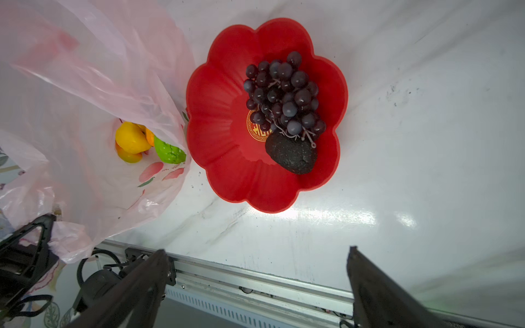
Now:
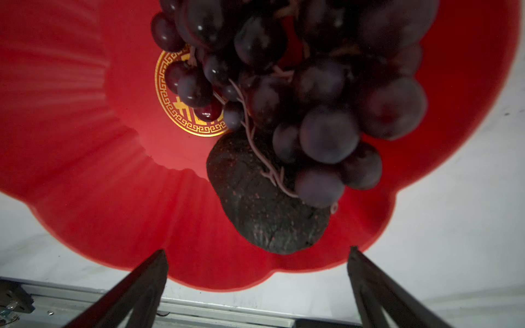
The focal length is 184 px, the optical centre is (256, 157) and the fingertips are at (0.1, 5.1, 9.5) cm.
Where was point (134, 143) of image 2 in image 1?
[238, 150]
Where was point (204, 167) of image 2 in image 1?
[265, 152]
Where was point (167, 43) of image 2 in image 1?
[251, 107]
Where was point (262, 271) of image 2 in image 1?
[294, 193]
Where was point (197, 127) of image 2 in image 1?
[262, 137]
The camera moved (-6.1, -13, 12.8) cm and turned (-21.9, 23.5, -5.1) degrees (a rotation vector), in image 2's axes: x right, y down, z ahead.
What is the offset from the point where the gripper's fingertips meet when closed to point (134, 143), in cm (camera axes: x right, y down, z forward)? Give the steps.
Match in image 1: (238, 150)
Lens distortion: small
Without the rotation = (238, 150) rotated by (21.9, -23.5, 5.1) degrees = (151, 61)
Shift in y = 61 − 143 = -82 px
Pixels from centre = 61 − 157 = -96 px
Depth = (focal length × move down − pixels from centre × move ahead) / shift = (184 × (-13) − (-96) × 12.8) / (-82) = (-2392 − (-1228.8)) / (-82) = -1163.2 / (-82) = 14.2 cm
Right of the camera = (x − centre x) × depth / focal length = (134 − 256) × 14.2 / 184 = -9.4 cm
Down from the camera = (y − centre y) × depth / focal length = (143 − 157) × 14.2 / 184 = -1.1 cm
From the fingertips = (right, down, depth) − fingertips = (-9.4, -1.1, 14.2) − (0.1, 5.1, 9.5) = (-9.5, -6.2, 4.7) cm
Would the fingertips close on that exact spot? no
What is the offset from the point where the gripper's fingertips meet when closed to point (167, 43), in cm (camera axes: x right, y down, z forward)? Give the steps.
Match in image 1: (251, 107)
Lens distortion: small, but non-square pixels can throw off triangulation
Depth ≈ 9.7 cm
Right of the camera ≈ -4.7 cm
Down from the camera ≈ -5.6 cm
From the fingertips = (right, down, depth) − fingertips = (-4.7, -5.6, 9.7) − (0.1, 5.1, 9.5) = (-4.8, -10.7, 0.2) cm
Would the fingertips close on that exact spot? no
